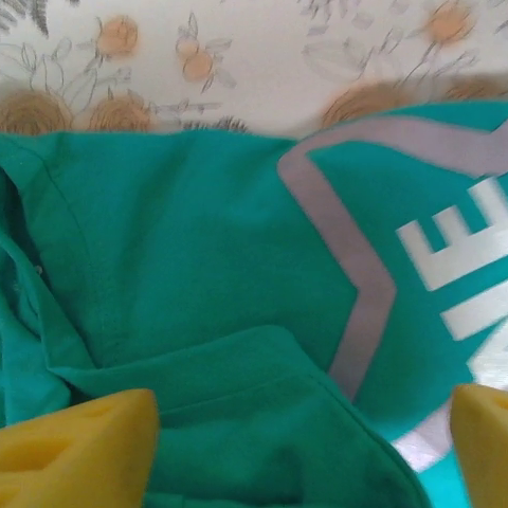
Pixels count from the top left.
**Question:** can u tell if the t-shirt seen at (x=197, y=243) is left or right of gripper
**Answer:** left

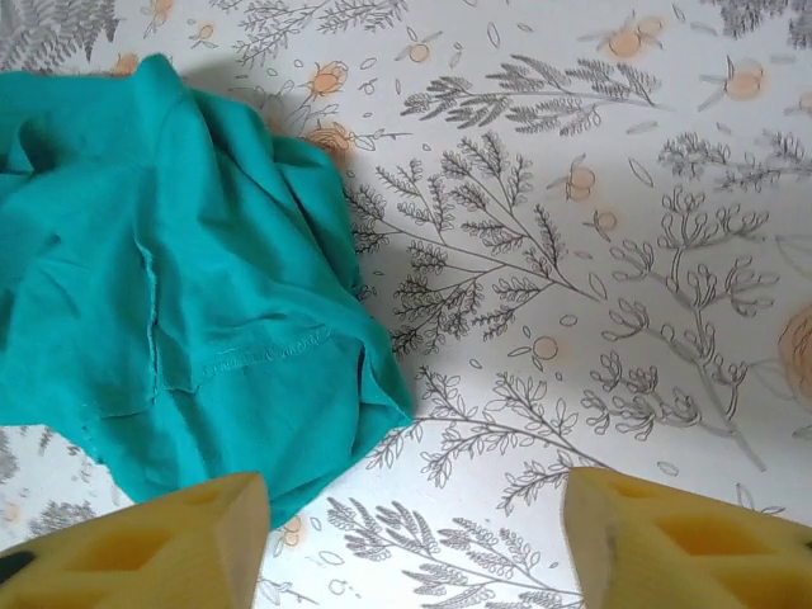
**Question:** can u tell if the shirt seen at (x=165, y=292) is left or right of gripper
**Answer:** left

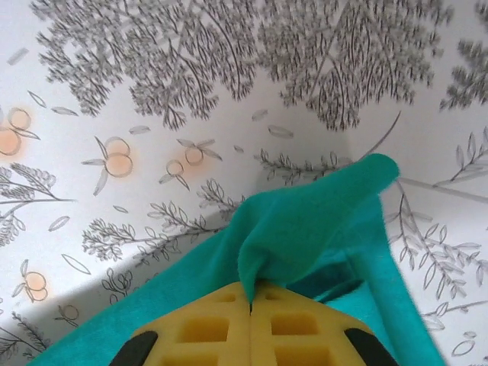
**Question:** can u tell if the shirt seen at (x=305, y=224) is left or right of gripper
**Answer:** right

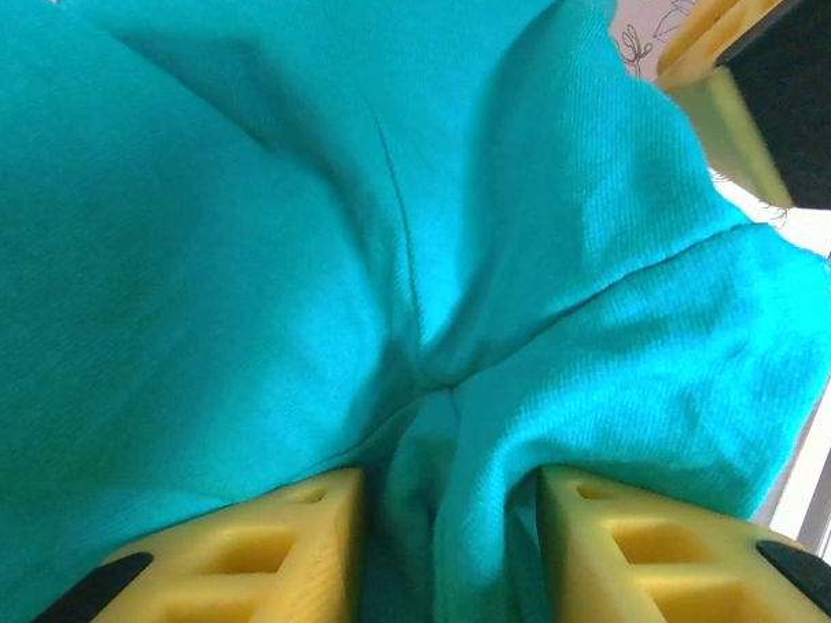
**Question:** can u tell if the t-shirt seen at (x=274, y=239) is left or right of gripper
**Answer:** left

